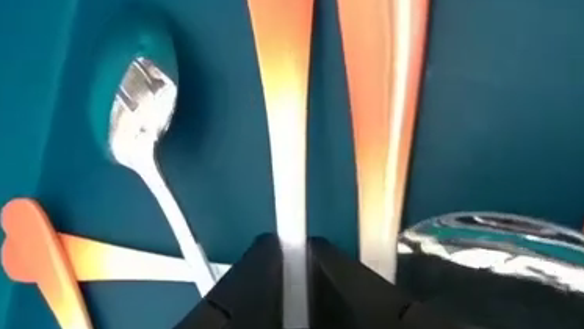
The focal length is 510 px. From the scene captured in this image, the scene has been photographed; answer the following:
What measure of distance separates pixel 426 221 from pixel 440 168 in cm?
1.2

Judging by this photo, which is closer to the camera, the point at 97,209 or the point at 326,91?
the point at 326,91

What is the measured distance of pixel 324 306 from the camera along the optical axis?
8.4 cm

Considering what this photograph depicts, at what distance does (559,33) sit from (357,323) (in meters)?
0.067

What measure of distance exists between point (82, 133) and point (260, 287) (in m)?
0.089

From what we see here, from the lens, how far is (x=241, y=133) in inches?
4.88

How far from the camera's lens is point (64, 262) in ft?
0.457

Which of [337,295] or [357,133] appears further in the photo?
[357,133]

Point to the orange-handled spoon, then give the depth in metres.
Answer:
(274, 57), 0.117 metres

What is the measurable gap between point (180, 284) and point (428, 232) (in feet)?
0.216

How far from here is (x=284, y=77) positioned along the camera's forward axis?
116mm

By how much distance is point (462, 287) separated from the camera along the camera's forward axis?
92 mm

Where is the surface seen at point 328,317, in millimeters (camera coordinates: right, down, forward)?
(6, 25, 83)

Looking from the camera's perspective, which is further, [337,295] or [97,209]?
[97,209]

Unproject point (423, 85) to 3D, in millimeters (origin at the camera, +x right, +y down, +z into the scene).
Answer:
(26, -16, 106)

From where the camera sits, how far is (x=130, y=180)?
13.6cm

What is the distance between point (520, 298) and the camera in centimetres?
8.9

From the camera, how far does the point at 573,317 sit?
8.6 centimetres
